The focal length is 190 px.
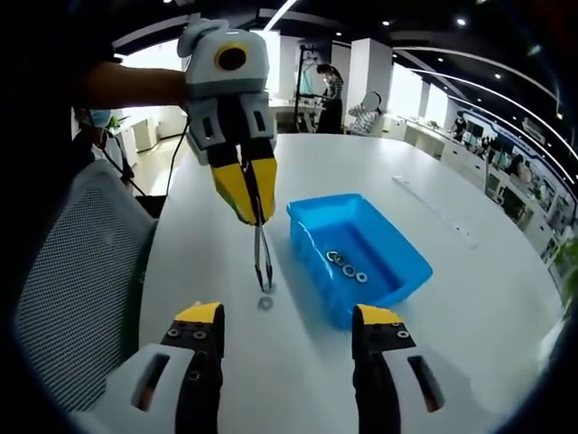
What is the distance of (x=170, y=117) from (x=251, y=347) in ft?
15.42

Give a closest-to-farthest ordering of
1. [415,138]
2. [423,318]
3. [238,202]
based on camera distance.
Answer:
[238,202] → [423,318] → [415,138]

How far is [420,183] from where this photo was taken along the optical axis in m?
0.48

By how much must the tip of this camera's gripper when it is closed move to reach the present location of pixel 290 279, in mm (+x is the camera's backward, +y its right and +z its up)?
(-94, -4, -8)

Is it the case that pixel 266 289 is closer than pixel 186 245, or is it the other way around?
pixel 266 289

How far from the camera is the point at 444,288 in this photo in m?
0.20

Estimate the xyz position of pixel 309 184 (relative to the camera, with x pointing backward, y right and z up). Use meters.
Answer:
(-0.404, 0.041, 0.078)

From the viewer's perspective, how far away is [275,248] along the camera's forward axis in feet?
0.85

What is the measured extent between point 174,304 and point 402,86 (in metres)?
5.61

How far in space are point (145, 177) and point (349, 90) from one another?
172.37 inches

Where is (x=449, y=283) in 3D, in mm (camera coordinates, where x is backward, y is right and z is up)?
(-208, 247, -97)

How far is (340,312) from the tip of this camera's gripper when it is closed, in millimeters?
58

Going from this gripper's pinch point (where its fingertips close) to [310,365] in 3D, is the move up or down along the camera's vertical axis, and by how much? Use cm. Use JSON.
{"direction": "down", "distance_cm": 7.4}

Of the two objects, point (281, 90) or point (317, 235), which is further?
point (281, 90)

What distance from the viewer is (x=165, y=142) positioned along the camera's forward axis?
3275 millimetres

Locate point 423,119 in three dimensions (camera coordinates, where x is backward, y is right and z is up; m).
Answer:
(-3.885, 3.776, 2.883)

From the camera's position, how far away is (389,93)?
11.053 ft

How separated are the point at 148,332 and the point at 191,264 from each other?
11.0 centimetres

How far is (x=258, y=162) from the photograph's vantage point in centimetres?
14.0

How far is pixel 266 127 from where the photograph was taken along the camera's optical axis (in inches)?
5.98

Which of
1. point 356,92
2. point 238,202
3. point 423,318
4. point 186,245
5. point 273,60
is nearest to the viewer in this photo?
point 238,202

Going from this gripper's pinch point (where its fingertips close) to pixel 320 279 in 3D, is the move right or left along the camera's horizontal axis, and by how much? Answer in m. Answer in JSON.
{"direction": "right", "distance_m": 0.028}

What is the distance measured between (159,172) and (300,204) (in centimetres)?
264.5

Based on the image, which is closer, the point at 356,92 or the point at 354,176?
the point at 354,176

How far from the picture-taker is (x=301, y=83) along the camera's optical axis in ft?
5.12

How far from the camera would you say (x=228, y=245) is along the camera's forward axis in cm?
25.5

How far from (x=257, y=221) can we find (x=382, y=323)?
10.4 cm
